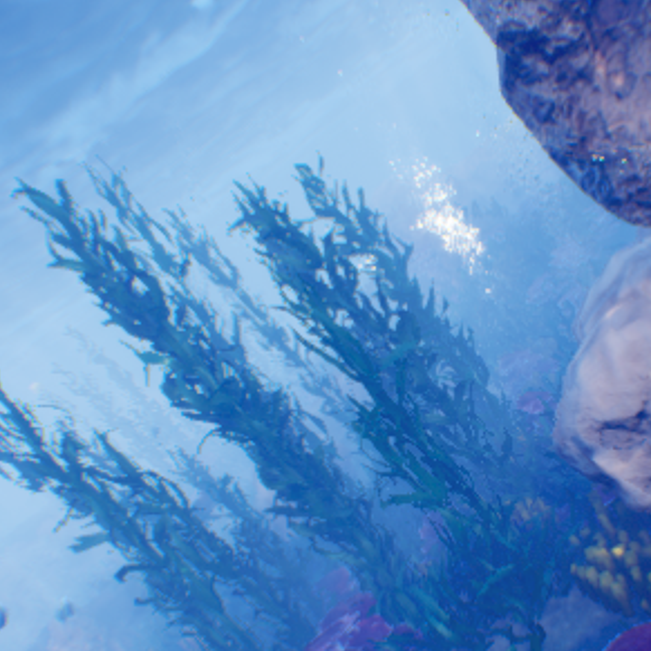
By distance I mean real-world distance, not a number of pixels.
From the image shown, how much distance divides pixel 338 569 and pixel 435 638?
460 centimetres

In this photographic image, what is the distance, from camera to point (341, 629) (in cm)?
845

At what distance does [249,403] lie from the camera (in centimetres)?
978

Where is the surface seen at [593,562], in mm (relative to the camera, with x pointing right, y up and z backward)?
(3021, -2673, -7378)

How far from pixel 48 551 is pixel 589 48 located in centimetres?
3799

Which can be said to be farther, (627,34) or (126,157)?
(126,157)

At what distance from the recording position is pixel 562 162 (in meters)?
6.44

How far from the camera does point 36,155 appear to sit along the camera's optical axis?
2575cm

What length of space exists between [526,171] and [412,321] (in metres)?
27.5

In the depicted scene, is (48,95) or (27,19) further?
(48,95)

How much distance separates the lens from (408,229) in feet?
99.3

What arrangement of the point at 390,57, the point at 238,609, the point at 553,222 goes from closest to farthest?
1. the point at 238,609
2. the point at 553,222
3. the point at 390,57

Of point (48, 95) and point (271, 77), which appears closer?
point (48, 95)

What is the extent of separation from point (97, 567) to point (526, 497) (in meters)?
28.9

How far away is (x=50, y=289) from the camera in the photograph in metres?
47.7

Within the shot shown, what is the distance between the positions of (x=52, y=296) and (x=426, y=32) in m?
34.7

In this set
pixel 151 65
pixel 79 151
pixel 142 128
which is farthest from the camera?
pixel 142 128

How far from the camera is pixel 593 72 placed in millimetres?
6134

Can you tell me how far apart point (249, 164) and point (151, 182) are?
18.6m

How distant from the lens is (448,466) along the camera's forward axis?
28.5 ft

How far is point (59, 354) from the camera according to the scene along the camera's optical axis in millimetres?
85384

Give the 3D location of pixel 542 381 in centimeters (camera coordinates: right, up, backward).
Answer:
(503, -130, -1582)

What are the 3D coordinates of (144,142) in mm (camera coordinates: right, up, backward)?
(-6922, 7165, -32830)
